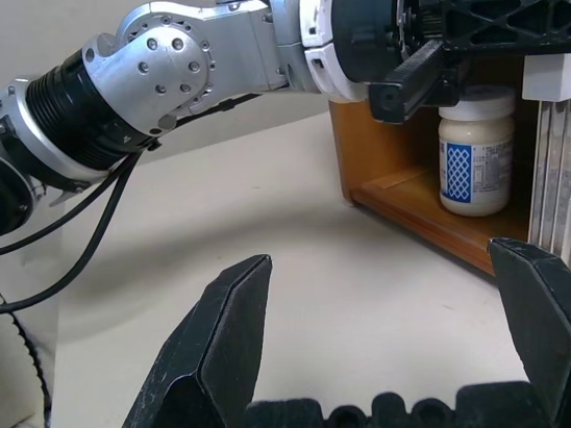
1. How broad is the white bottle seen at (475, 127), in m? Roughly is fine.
Roughly 0.05 metres.
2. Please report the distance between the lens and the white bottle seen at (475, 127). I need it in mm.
Roughly 268 millimetres.
